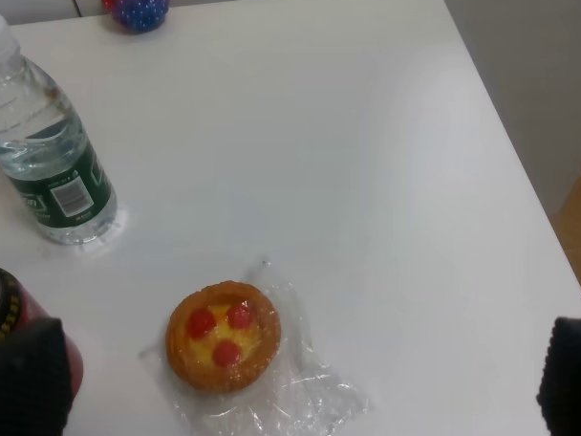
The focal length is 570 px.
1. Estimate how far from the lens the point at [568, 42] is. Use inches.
It's 34.4 inches away.
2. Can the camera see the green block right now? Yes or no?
no
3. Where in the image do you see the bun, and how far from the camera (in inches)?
[222, 337], 14.6 inches
